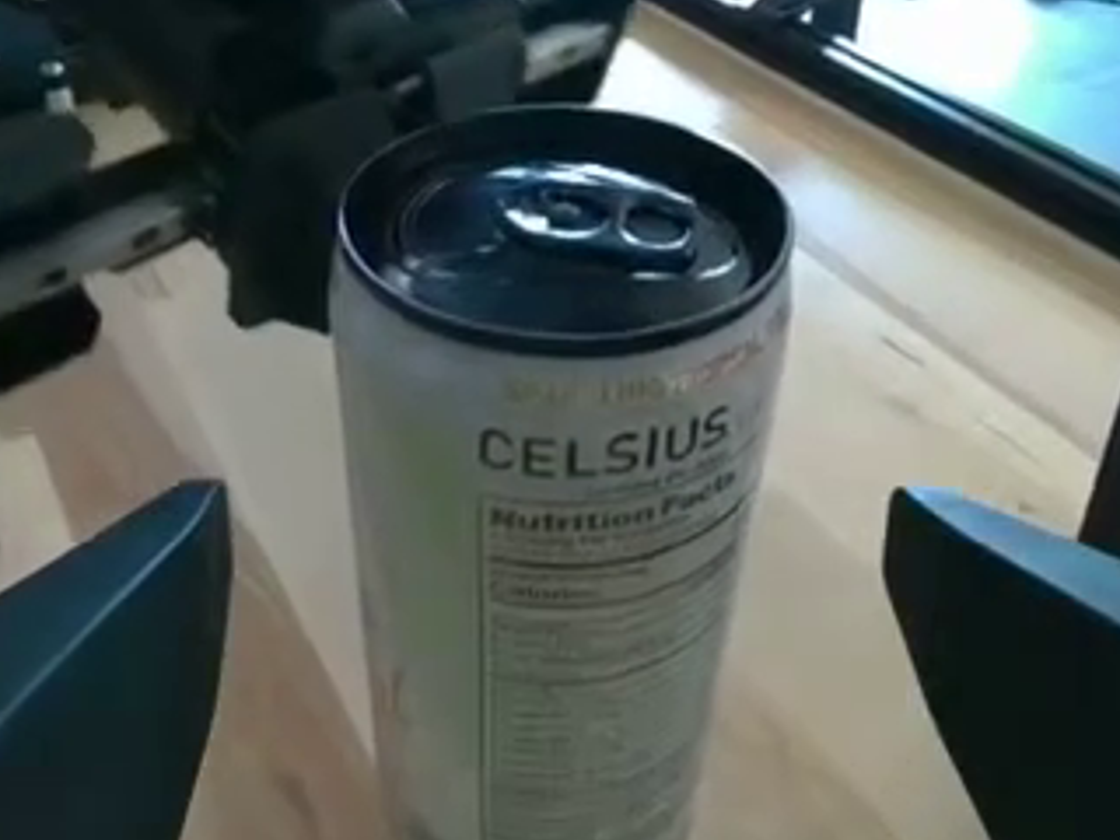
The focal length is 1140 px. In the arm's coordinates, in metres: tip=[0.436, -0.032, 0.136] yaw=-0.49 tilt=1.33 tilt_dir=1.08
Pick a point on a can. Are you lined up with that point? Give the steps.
Can: pixel (554, 582)
Spot straight below the gripper: below the image
Error right in the image ≈ -0.002 m
Error up in the image ≈ 0.021 m
Image right, in the arm's axes = (cos(yaw), sin(yaw)) = (cos(-0.49), sin(-0.49)) = (0.882, -0.471)
Image up, in the arm's axes = (-sin(yaw), cos(yaw)) = (0.471, 0.882)
Move = error right × image right + error up × image up = -0.002 × (0.882, -0.471) + 0.021 × (0.471, 0.882) = (0.008, 0.019) m
New position = tip + move = (0.436, -0.032) + (0.008, 0.019) = (0.444, -0.013) m
Length of the move = √(0.008² + 0.019²) = 0.021 m
Lined up (within 0.02 m)? 0.021 ≥ 0.02, so no
